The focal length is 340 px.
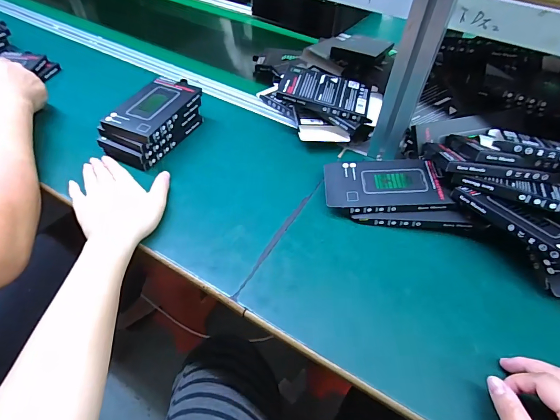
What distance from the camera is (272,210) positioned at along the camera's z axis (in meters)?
0.443

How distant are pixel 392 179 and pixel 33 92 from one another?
0.510 m

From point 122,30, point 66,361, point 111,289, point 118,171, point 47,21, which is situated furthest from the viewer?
point 122,30

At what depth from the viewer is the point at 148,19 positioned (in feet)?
3.530

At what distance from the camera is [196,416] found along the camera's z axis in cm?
46.7

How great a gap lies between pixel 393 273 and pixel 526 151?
207 millimetres

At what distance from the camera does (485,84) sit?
19.74 inches

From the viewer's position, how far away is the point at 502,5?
0.358 metres

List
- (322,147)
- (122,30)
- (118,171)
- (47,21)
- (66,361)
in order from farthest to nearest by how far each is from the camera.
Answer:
1. (122,30)
2. (47,21)
3. (322,147)
4. (118,171)
5. (66,361)

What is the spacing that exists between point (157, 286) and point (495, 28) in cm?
85.9

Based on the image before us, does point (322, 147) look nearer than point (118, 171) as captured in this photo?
No

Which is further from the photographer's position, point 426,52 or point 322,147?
point 322,147

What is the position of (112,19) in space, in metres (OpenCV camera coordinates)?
(-0.538, -0.612, 1.102)

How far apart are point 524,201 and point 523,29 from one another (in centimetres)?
18.1

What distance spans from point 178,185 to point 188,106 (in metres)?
0.126

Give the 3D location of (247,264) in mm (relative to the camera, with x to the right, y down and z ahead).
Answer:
(-37, 62, 389)

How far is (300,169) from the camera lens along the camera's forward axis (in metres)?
0.493

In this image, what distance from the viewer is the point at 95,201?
1.359 feet

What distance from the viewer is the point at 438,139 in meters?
0.468

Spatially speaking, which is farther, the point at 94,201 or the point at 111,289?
the point at 94,201

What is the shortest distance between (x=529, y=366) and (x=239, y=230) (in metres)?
0.314

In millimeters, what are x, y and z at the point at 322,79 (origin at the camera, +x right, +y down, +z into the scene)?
(65, -199, 522)

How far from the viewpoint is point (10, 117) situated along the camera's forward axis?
1.432 feet
